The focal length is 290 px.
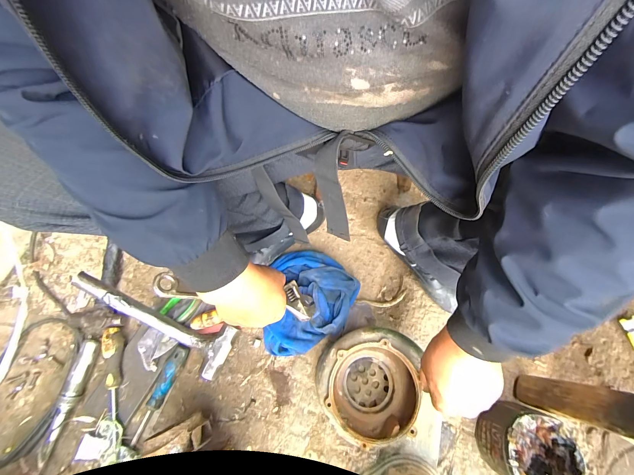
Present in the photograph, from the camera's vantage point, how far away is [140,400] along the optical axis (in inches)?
21.84

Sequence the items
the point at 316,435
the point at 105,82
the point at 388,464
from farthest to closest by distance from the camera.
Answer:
the point at 316,435 > the point at 388,464 > the point at 105,82

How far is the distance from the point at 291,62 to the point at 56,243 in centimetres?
75.5

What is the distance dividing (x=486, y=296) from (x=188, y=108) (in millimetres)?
290

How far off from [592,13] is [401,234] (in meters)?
0.450

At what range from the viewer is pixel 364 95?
0.211m

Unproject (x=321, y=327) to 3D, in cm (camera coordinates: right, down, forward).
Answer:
(0.8, 16.5, 53.3)

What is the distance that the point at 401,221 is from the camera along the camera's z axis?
21.31 inches

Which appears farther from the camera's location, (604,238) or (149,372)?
(149,372)

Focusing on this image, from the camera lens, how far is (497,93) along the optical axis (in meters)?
0.126

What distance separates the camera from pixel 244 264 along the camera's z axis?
31.1 cm

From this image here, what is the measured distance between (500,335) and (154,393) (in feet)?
1.912

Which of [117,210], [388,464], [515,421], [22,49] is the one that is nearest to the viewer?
[22,49]

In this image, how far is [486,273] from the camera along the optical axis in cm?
27.2

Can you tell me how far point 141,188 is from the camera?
235 mm

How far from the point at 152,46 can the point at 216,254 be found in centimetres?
18.3

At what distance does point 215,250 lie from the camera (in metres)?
0.285

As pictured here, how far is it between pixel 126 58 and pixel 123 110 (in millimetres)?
33

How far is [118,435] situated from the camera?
52.5 centimetres

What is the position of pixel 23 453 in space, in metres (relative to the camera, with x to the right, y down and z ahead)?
(-0.539, 0.397, 0.531)

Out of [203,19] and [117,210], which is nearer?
[203,19]

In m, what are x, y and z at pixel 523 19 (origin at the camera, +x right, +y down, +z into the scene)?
(0.075, -0.079, 0.104)

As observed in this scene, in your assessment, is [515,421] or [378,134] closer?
[378,134]
